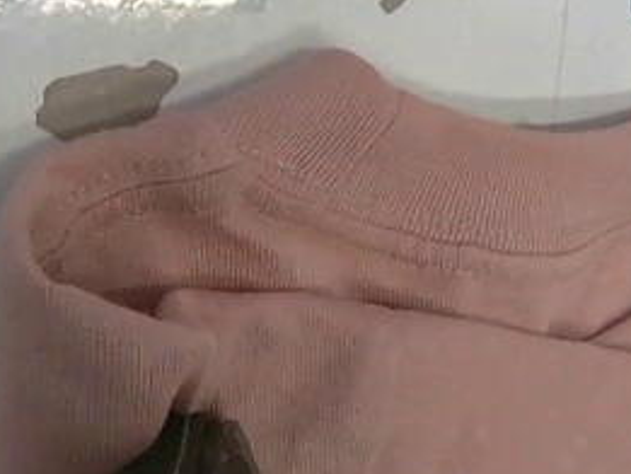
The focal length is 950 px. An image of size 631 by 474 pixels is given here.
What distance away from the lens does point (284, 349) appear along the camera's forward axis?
0.149 metres

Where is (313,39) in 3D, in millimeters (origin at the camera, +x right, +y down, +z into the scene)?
(-1, -30, 147)

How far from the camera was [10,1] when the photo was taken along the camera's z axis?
0.399ft

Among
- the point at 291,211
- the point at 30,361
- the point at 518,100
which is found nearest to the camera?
the point at 30,361

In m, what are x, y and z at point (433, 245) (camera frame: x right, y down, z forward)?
(0.020, 0.002, 0.163)

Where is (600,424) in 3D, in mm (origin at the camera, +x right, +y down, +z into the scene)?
(58, 38, 194)

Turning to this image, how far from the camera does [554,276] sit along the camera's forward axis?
180 millimetres

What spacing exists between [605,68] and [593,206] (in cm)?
2.6

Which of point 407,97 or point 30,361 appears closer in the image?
point 30,361

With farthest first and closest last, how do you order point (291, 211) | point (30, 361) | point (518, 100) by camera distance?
point (518, 100)
point (291, 211)
point (30, 361)

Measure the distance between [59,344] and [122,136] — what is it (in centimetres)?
3.0

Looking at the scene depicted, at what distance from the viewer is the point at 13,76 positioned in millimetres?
124

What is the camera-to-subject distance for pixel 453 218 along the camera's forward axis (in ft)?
0.535

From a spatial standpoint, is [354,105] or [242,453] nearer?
[242,453]

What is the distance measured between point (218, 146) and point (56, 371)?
39 millimetres

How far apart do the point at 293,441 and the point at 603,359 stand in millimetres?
72

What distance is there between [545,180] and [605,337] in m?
0.041

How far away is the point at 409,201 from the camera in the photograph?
158mm

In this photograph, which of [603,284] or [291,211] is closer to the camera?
[291,211]

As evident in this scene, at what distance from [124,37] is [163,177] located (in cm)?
2.0

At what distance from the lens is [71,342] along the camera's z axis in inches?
4.75

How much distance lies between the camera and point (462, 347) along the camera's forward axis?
17.0 cm

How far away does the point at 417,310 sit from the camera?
6.51 inches
